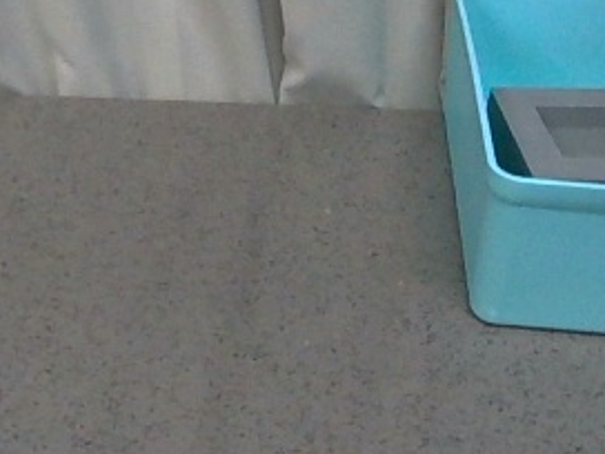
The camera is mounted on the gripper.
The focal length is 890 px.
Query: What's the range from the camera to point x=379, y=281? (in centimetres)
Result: approximately 50.8 cm
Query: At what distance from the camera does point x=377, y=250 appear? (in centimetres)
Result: approximately 53.0 cm
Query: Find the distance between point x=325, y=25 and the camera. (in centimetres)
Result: approximately 59.8 cm
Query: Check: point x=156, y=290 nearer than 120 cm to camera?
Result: yes
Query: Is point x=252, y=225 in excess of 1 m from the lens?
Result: no
